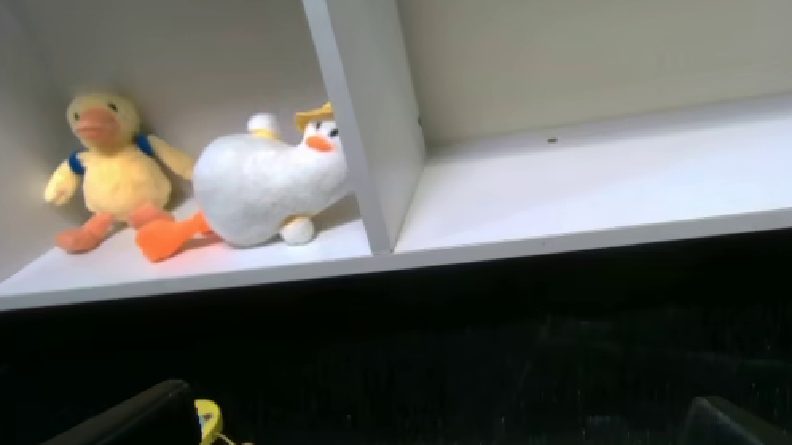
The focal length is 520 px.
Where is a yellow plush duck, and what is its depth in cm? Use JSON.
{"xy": [125, 187], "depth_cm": 42.4}
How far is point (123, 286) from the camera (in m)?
0.35
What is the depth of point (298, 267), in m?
0.33
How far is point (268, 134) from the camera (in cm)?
36.5
